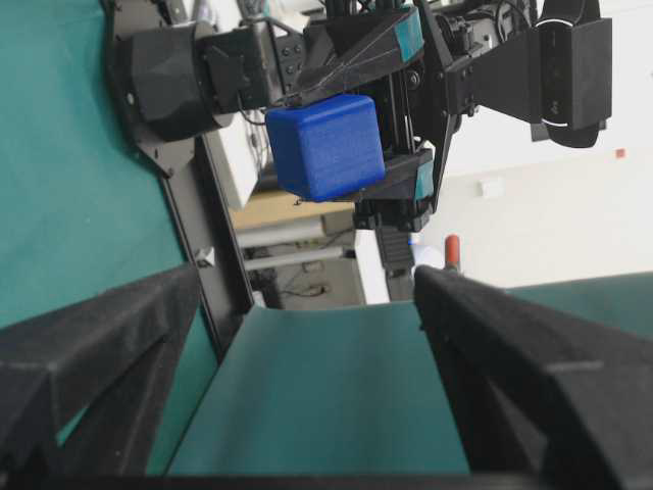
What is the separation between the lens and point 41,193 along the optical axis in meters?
0.550

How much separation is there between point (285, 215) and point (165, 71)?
1184 millimetres

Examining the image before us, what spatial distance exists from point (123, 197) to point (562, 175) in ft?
6.674

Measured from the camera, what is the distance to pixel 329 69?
302mm

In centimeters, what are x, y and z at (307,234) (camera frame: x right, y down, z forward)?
(-3.7, -5.8, 188.7)

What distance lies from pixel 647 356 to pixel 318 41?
282mm

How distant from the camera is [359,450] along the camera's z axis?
65.9 centimetres

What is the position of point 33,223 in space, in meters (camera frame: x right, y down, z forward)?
(-0.233, -0.025, 0.537)

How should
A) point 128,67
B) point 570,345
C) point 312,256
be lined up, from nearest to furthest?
1. point 570,345
2. point 128,67
3. point 312,256

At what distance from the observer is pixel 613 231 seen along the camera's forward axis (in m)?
2.415

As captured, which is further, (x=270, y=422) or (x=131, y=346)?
(x=270, y=422)

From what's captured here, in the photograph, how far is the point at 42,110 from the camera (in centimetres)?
56.0

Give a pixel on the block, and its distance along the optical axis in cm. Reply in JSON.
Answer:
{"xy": [327, 144], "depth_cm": 28.5}

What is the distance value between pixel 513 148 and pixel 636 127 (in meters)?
0.401

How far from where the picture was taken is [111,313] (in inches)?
4.47

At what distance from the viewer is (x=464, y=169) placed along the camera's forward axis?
242.0 centimetres

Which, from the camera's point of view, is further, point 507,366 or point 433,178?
point 433,178

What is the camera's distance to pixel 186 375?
0.763 metres
